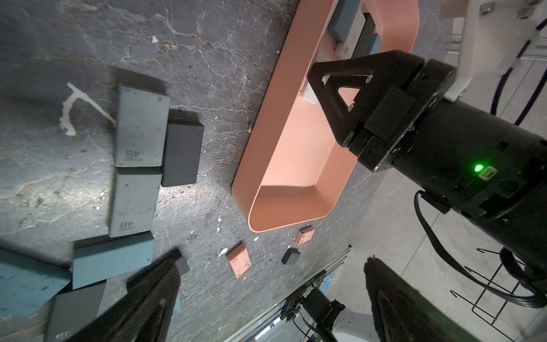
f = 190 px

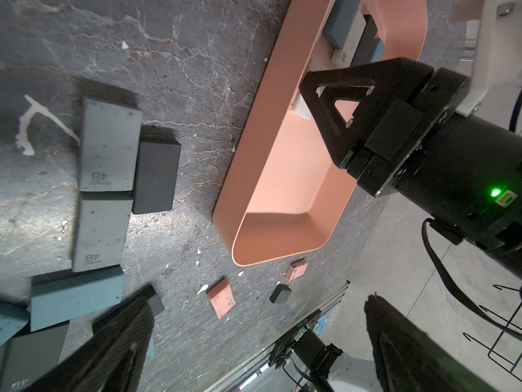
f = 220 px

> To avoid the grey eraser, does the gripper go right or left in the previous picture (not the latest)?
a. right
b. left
a
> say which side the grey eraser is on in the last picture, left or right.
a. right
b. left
b
